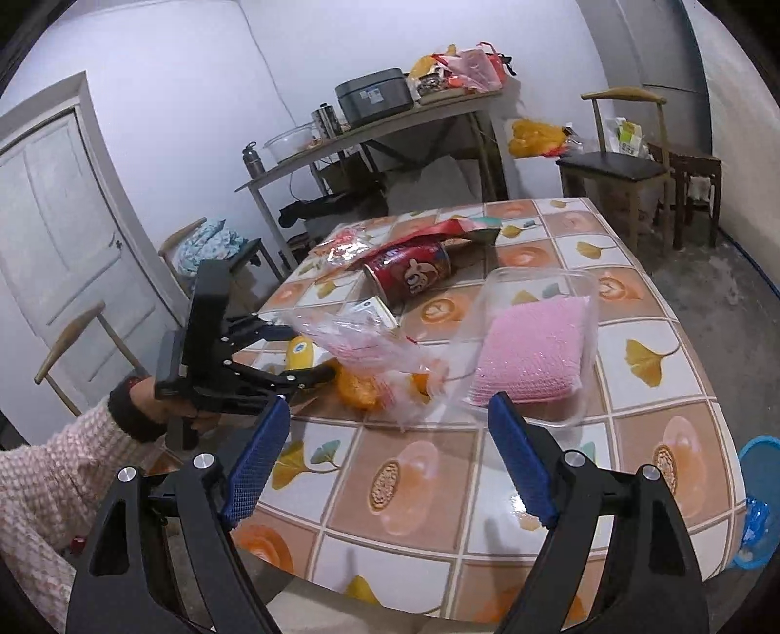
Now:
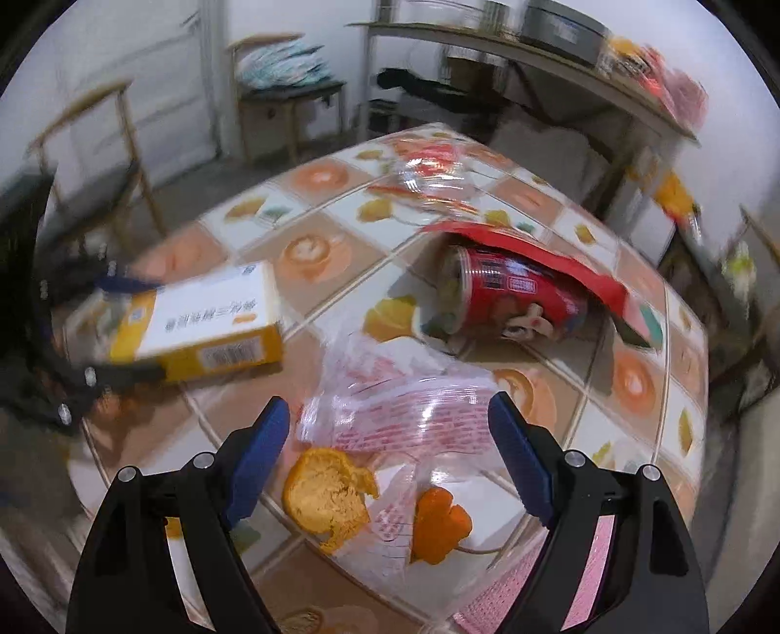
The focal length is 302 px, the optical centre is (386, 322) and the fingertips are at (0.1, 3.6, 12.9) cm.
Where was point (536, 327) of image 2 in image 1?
[421, 270]
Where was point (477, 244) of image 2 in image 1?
[370, 257]
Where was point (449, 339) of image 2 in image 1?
[392, 311]
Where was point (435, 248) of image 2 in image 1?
[366, 283]
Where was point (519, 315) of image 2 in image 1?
[407, 269]
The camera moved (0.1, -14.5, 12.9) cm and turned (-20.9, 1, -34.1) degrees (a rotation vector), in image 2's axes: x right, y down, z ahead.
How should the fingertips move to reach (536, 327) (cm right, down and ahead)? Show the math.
In image 1: (421, 270)
Lens distortion: small
Without the rotation = (421, 270) rotated by (20.9, -1, 34.1) degrees = (480, 183)
Shift in y = 183 - 327 = -144 px
Pixels from centre = 183 - 322 = -139 px
Depth = (focal length * move down - pixels from centre * move ahead) / shift = (302 * (-14.5) - (-139) * 12.9) / (-144) = (-4379 - (-1793.1)) / (-144) = -2585.9 / (-144) = 18.0 cm
Right of the camera: about 9.8 cm
Down from the camera: about 0.3 cm
From the fingertips = (right, down, depth) - fingertips = (9.8, 0.3, 18.0) - (0.1, 3.6, 12.9) = (9.7, -3.3, 5.1) cm
Would the fingertips close on that exact spot? no
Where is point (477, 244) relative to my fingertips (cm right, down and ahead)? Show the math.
In image 1: (370, 257)
Lens distortion: small
Without the rotation = (370, 257) rotated by (20.9, -1, 34.1) degrees = (443, 134)
Shift in y = 134 - 244 = -110 px
Pixels from centre = 134 - 322 = -188 px
Depth = (focal length * move down - pixels from centre * move ahead) / shift = (302 * (-14.5) - (-188) * 12.9) / (-110) = (-4379 - (-2425.2)) / (-110) = -1953.8 / (-110) = 17.8 cm
Right of the camera: about 5.7 cm
Down from the camera: about -4.9 cm
From the fingertips = (right, down, depth) - fingertips = (5.7, -4.9, 17.8) - (0.1, 3.6, 12.9) = (5.6, -8.5, 4.9) cm
Would the fingertips close on that exact spot? no
